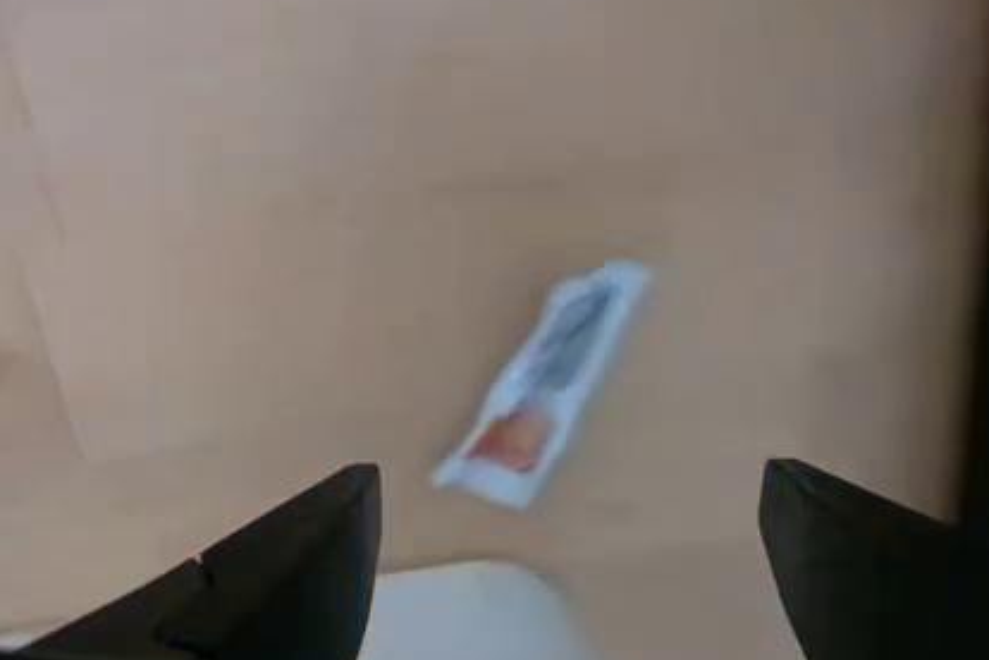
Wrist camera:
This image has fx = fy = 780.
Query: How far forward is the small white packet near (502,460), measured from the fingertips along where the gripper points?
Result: 6.8 cm from the fingertips.
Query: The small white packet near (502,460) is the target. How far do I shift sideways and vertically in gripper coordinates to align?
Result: To line the gripper up with the small white packet near (502,460) in its own frame, it should move 0.8 cm to the left and 3.2 cm down.
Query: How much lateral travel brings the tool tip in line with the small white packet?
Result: For the small white packet: 0.8 cm to the left.
